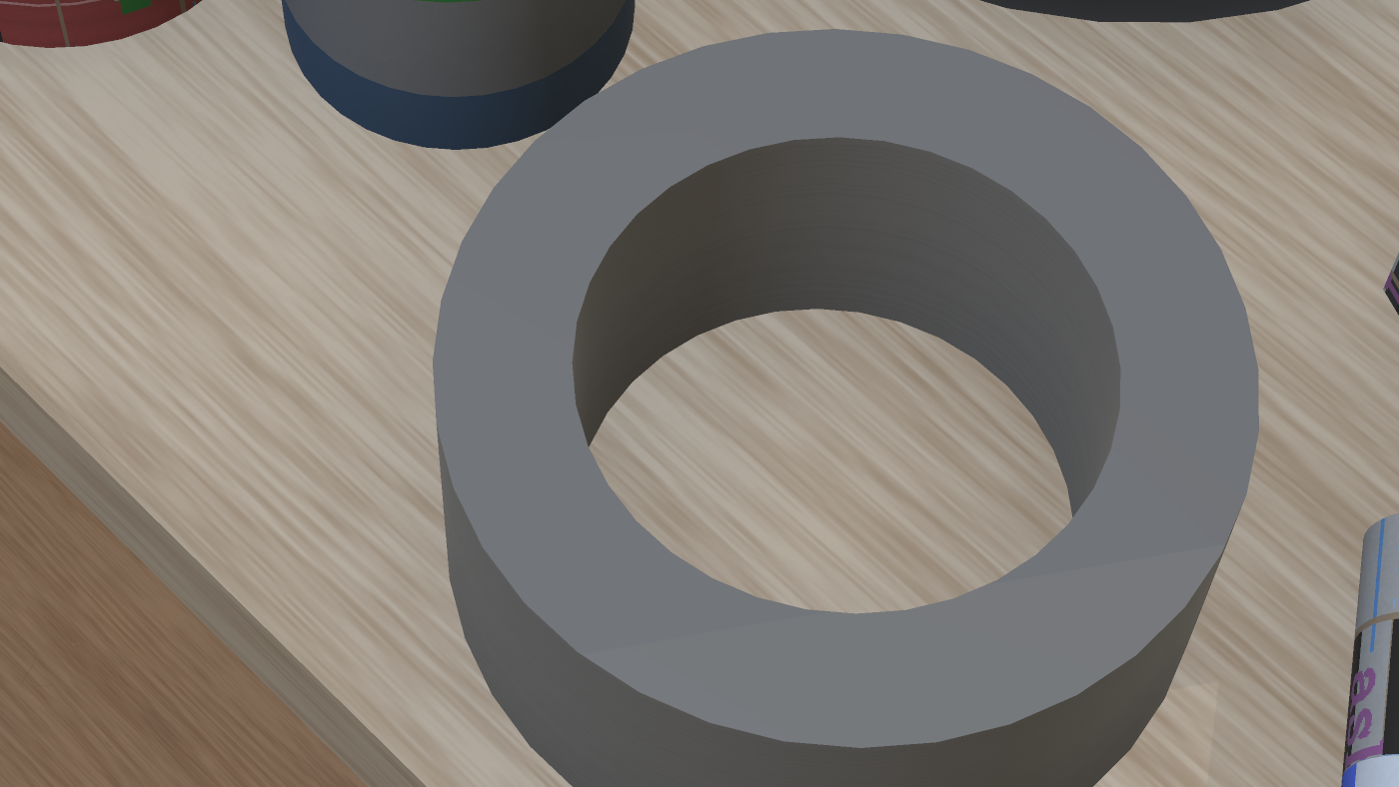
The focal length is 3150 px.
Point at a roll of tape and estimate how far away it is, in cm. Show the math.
Location: (884, 229)
Edges: (436, 407), (1258, 407)
Span in the image = 1258 - 436 = 822 px
Actual span ≈ 11.3 cm
Depth = focal length * actual span / span in the image = 3150 * 11.3 / 822 = 43.3 cm
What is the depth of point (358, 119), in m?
0.51
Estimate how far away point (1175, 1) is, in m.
0.50
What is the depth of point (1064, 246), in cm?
44.8
